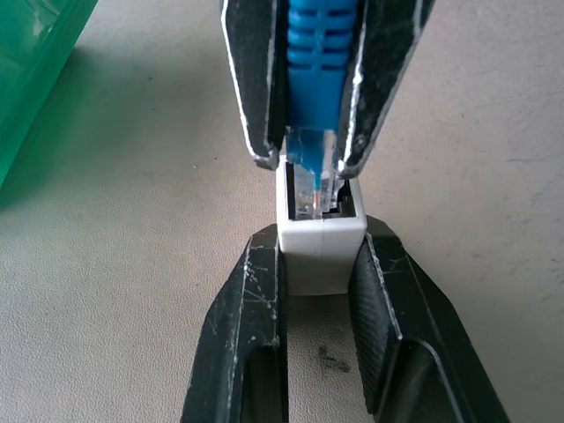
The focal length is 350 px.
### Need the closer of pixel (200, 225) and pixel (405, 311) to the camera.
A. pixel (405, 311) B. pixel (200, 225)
A. pixel (405, 311)

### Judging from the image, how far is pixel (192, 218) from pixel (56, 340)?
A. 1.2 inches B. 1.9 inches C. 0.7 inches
B. 1.9 inches

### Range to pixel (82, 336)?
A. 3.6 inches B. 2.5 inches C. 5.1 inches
A. 3.6 inches

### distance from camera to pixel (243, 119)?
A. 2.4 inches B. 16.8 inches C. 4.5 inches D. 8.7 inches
A. 2.4 inches

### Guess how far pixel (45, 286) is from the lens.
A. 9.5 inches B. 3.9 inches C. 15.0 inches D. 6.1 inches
B. 3.9 inches

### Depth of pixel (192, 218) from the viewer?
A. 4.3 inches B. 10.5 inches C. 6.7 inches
A. 4.3 inches

